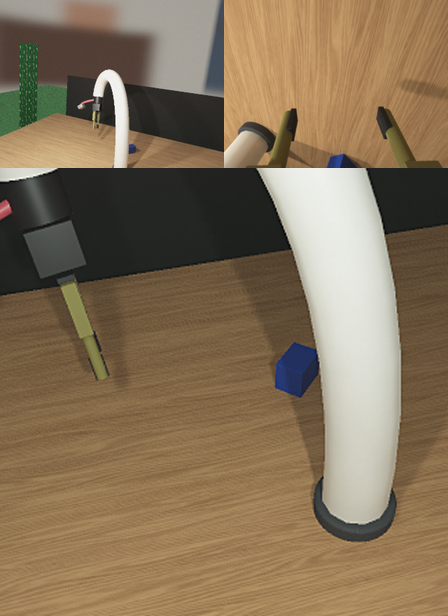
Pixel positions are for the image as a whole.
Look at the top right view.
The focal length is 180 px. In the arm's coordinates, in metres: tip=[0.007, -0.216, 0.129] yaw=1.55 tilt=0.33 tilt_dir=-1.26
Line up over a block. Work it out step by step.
Block: at (341, 167)
Going straight down, the gripper lands at: (356, 61)
Offset right in the picture ≈ -0.007 m
Offset up in the picture ≈ -0.222 m
Picture right, in the arm's axes = (cos(yaw), sin(yaw)) = (cos(1.55), sin(1.55)) = (0.021, 1.000)
Picture up, in the arm's axes = (-sin(yaw), cos(yaw)) = (-1.000, 0.021)
Move = offset right × picture right + offset up × picture up = -0.007 × (0.021, 1.000) + (-0.222) × (-1.000, 0.021) = (0.222, -0.012) m
Goal = tip + move = (0.007, -0.216) + (0.222, -0.012) = (0.229, -0.228) m
Length of the move = √(0.222² + (-0.012)²) = 0.222 m
Already lined up (within 0.02 m)? 0.222 ≥ 0.02, so no
